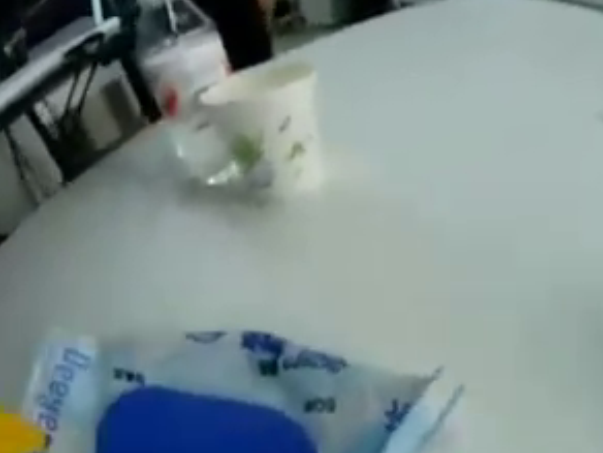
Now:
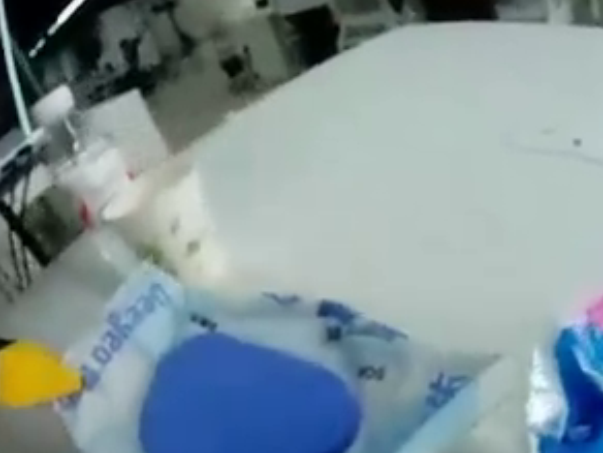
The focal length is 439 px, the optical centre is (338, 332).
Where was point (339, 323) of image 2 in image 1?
moved
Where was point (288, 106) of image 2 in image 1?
[367, 42]
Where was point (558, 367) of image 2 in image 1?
out of view
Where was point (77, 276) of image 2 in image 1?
[133, 174]
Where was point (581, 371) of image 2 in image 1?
out of view
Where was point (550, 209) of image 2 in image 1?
out of view
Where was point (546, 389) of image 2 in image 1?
out of view
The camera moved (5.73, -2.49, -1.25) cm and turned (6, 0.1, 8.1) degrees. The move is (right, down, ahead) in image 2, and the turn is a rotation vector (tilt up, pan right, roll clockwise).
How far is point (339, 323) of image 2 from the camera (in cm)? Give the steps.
Same point in image 1: it moved, so can't triangulate
Depth ≈ 18.6 cm
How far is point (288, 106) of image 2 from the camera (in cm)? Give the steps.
Same point in image 1: (367, 42)
Lens distortion: too large to triangulate
Depth ≈ 56.2 cm
